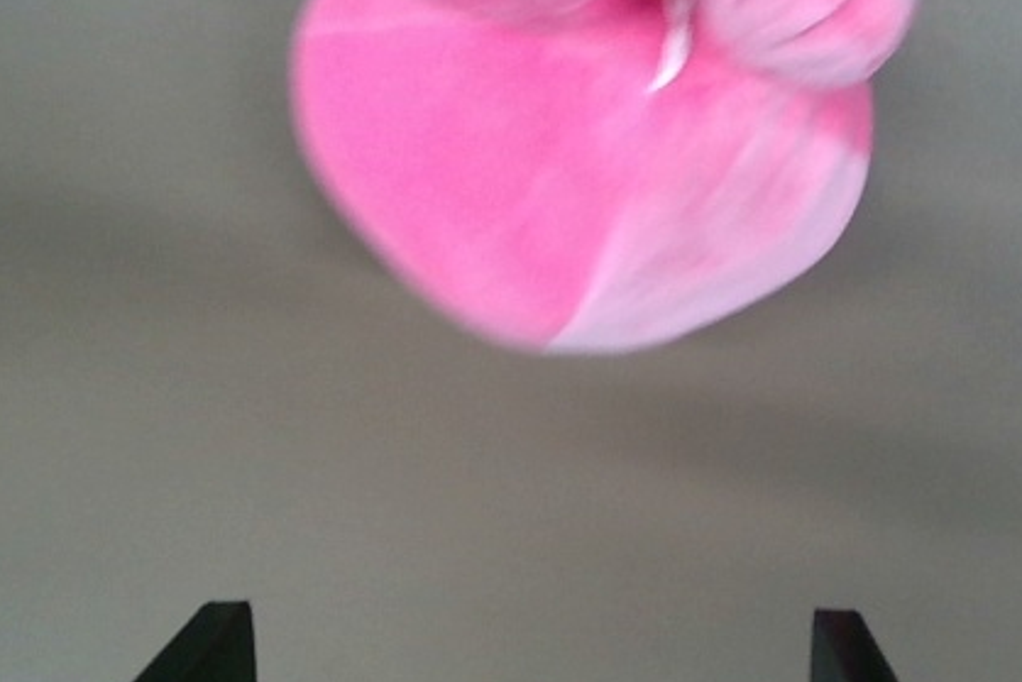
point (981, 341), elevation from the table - 0mm.
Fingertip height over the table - 241mm.
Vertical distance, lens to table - 380mm.
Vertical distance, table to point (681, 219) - 145mm.
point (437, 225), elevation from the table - 121mm.
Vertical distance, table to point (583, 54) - 154mm.
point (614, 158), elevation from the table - 153mm.
